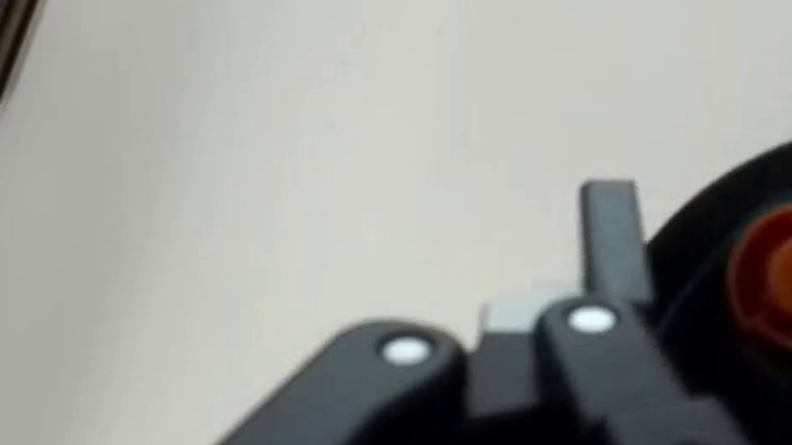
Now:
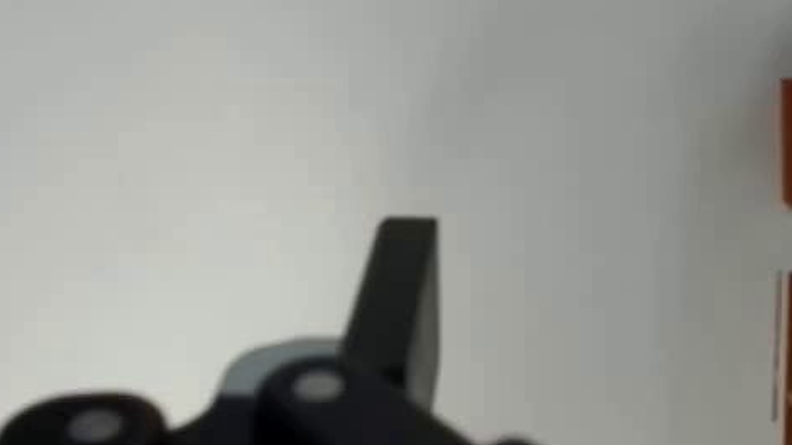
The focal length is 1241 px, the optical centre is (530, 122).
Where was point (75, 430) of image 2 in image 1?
on the gripper
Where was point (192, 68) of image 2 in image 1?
out of view
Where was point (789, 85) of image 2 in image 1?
out of view
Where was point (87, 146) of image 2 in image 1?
out of view
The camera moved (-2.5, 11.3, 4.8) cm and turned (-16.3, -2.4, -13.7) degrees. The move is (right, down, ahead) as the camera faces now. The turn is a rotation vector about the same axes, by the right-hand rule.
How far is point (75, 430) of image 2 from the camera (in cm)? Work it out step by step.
Match in image 1: it moves with the camera, so can't triangulate
Depth by eye ~ 10.5 cm
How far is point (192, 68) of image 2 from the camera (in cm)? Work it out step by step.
Match in image 1: out of view, so can't triangulate
Depth by eye ~ 25.9 cm
